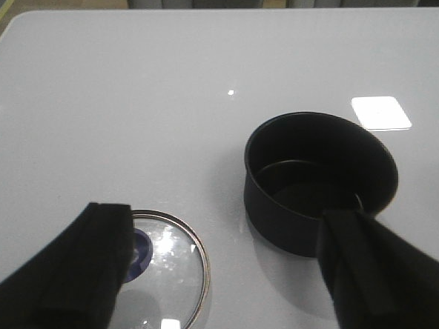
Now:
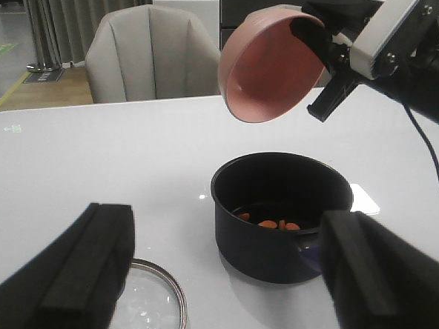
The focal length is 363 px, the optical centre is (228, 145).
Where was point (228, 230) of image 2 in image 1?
[257, 201]
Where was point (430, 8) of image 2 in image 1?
out of view
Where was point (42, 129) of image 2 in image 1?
[70, 41]
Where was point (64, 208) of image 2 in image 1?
[94, 143]
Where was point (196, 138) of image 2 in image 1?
[231, 68]
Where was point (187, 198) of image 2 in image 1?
[218, 144]
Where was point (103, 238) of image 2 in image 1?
on the gripper
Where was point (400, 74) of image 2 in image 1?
out of view
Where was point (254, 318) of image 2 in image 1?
[274, 290]
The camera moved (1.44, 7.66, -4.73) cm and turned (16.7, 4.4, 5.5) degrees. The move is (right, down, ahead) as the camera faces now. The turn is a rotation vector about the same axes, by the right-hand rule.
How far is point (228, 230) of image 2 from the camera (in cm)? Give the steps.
Same point in image 1: (257, 201)
Lens distortion: small
Without the rotation = (257, 201) rotated by (-16.7, -4.4, -5.5) degrees = (241, 315)
Parallax in y = 315 - 230 = 85 px
Pixels from centre = 315 - 145 = 170 px
Depth = (focal length * move down - pixels from centre * move ahead) / parallax = (363 * 7.66 - 170 * (-4.73)) / 85 = (2780.58 - (-804.1)) / 85 = 3584.68 / 85 = 42.2 cm
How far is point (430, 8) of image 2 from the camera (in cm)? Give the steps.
Same point in image 1: out of view, so can't triangulate
Estimated depth ≈ 26.8 cm
